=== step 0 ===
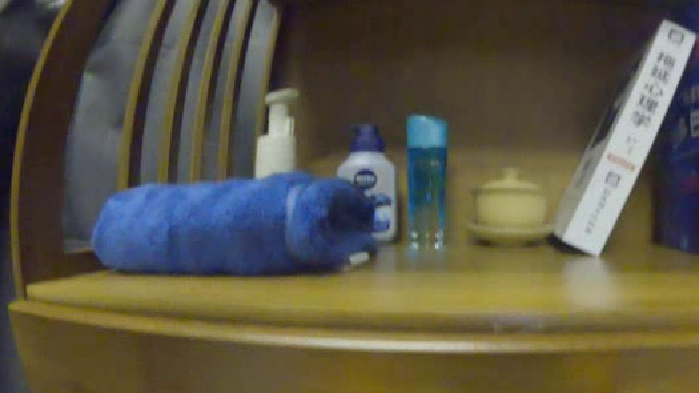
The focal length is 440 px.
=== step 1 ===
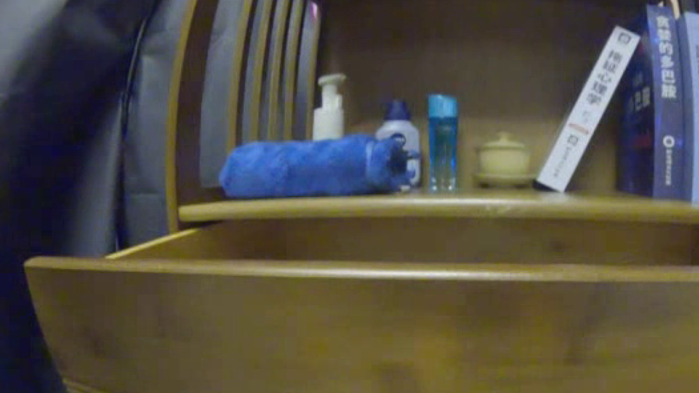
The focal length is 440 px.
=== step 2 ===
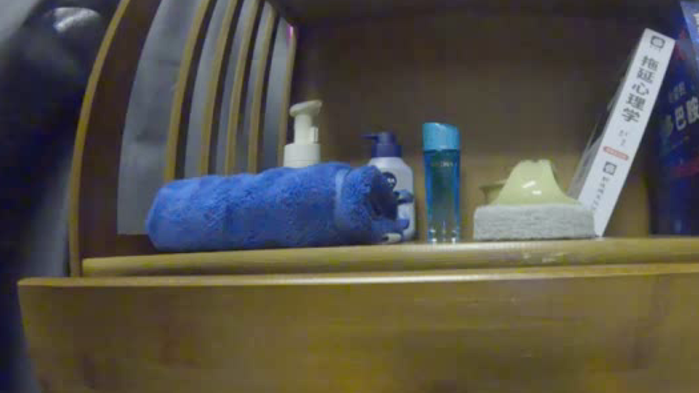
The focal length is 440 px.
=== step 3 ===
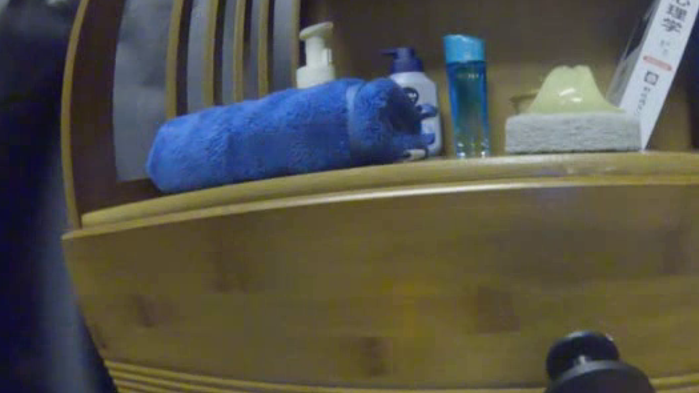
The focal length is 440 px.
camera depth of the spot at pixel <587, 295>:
13cm
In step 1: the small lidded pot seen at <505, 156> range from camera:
52cm
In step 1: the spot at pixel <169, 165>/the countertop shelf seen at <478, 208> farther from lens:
the spot at pixel <169, 165>
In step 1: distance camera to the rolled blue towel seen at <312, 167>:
39cm
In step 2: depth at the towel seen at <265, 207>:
27cm
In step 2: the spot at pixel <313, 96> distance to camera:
60cm
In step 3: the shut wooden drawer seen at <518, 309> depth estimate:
13cm
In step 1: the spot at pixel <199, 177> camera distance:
40cm
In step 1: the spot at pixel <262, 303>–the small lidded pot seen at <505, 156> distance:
44cm
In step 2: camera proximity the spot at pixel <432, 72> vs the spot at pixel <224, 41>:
the spot at pixel <224, 41>
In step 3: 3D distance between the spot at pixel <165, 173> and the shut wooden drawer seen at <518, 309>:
23cm
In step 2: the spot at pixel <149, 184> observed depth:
65cm
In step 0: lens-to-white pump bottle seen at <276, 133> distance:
45cm
